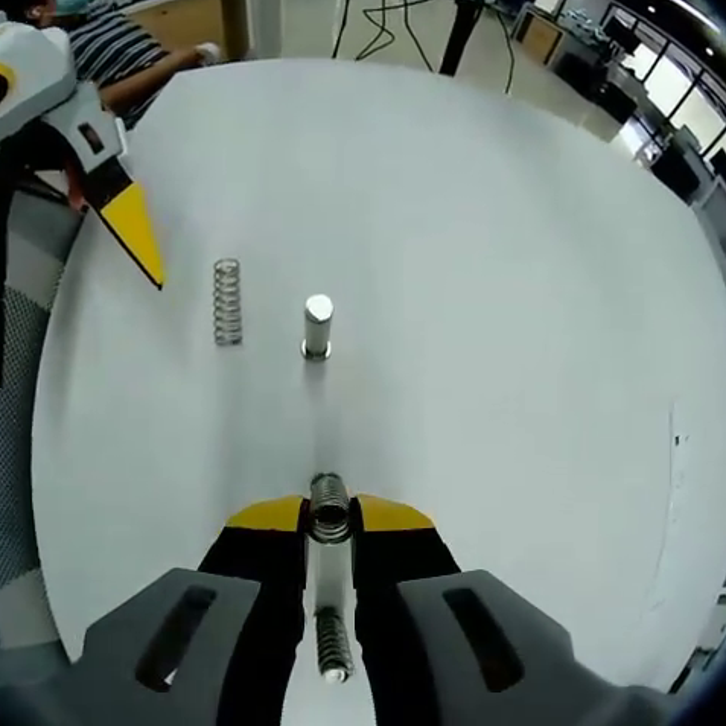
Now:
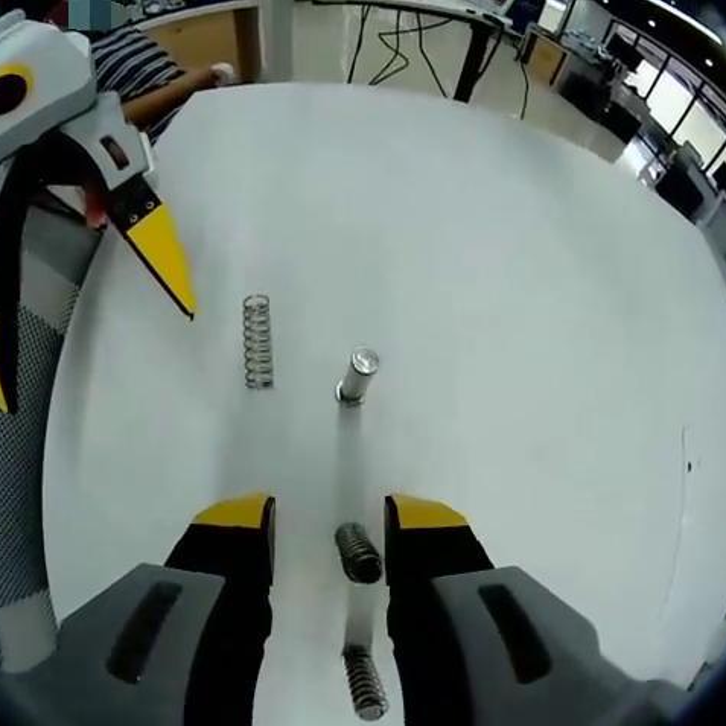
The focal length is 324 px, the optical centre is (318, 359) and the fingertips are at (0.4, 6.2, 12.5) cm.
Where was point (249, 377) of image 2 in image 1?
[217, 334]
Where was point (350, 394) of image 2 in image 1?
[313, 349]
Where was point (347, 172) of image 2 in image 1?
[325, 144]
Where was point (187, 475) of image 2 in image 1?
[166, 439]
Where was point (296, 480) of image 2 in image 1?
[266, 435]
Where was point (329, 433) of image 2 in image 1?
[296, 388]
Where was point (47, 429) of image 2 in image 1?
[35, 404]
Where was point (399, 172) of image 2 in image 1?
[377, 143]
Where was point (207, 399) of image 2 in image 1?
[181, 361]
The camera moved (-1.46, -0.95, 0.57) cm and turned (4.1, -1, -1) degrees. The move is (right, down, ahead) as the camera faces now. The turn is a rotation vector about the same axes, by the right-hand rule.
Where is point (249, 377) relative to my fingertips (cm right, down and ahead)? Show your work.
In image 1: (217, 334)
Lens distortion: small
With the camera's turn undone = (217, 334) rotated by (-4.1, 1, 1) degrees = (224, 356)
Disparity in x = 224 - 249 = -25 px
Pixels from centre = 224 - 318 = -94 px
Depth = (focal length · move right - pixels from centre · move ahead) / disparity = (324 · (-1.46) - (-94) · 0.57) / (-25) = (-473.04 - (-53.58)) / (-25) = -419.46 / (-25) = 16.8 cm
Right of the camera = (x - centre x) · depth / focal length = (249 - 318) · 16.8 / 324 = -3.6 cm
Down from the camera = (y - centre y) · depth / focal length = (377 - 359) · 16.8 / 324 = 0.9 cm
Offset = (right, down, depth) - fingertips = (-3.6, 0.9, 16.8) - (0.4, 6.2, 12.5) = (-4.0, -5.3, 4.3) cm
Would the fingertips close on that exact spot? no
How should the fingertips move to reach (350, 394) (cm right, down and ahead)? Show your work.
In image 1: (313, 349)
Lens distortion: small
With the camera's turn undone = (313, 349) rotated by (-4.1, 1, 1) degrees = (319, 372)
Disparity in x = 319 - 350 = -31 px
Pixels from centre = 319 - 318 = 1 px
Depth = (focal length · move right - pixels from centre · move ahead) / disparity = (324 · (-1.46) - 1 · 0.57) / (-31) = (-473.04 - 0.57) / (-31) = -473.61 / (-31) = 15.3 cm
Right of the camera = (x - centre x) · depth / focal length = (350 - 318) · 15.3 / 324 = 1.5 cm
Down from the camera = (y - centre y) · depth / focal length = (394 - 359) · 15.3 / 324 = 1.7 cm
Offset = (right, down, depth) - fingertips = (1.5, 1.7, 15.3) - (0.4, 6.2, 12.5) = (1.1, -4.5, 2.8) cm
Would the fingertips close on that exact spot? no
